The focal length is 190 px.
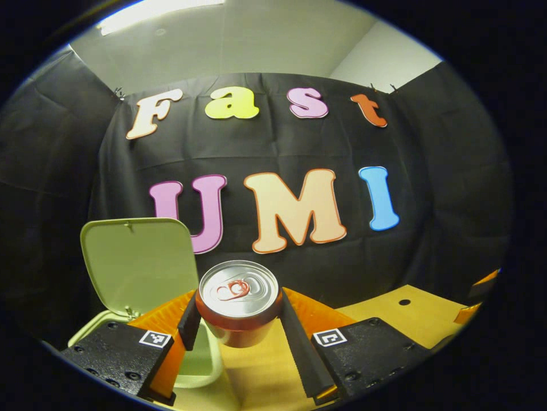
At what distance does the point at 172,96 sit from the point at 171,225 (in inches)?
32.54

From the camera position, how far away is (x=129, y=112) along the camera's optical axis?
596 mm

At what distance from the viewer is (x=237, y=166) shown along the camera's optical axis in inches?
24.84

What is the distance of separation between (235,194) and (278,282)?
1.268 feet

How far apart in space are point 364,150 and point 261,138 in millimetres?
448

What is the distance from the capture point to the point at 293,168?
0.657 m

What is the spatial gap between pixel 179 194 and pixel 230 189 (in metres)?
0.194

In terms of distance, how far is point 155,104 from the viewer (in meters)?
0.620

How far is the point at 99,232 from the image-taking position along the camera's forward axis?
17.3 cm

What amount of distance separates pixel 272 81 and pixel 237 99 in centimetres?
23.4

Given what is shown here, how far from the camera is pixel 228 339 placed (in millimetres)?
112

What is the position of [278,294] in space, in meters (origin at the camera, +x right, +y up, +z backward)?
(0.006, -0.070, -0.114)

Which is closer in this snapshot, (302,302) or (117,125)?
(302,302)

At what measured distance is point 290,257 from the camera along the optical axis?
615 millimetres

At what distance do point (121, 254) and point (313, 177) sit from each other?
24.61 inches

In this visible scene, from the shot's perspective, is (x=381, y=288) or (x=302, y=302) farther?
(x=381, y=288)

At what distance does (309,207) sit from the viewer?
636mm

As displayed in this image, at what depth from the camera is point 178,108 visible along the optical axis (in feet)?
2.069

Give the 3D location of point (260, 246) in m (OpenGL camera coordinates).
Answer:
(-0.043, -0.157, -0.605)

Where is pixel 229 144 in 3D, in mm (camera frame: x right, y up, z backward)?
(-158, 264, -644)

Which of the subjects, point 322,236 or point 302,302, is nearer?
point 302,302
